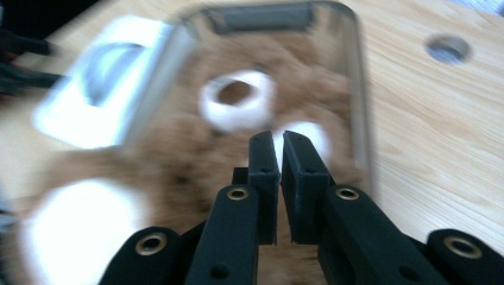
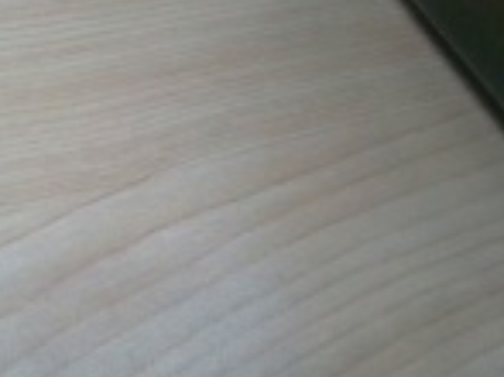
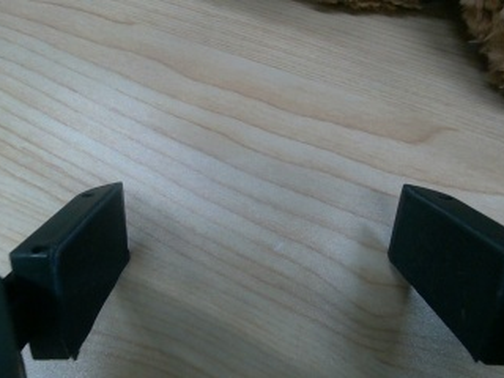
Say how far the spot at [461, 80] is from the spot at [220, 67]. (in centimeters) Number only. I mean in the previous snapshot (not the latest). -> 7.0
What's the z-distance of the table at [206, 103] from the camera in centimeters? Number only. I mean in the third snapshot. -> 13.0
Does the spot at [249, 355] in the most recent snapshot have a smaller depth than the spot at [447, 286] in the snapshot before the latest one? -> yes
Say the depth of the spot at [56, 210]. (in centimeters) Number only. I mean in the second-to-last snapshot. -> 16.1
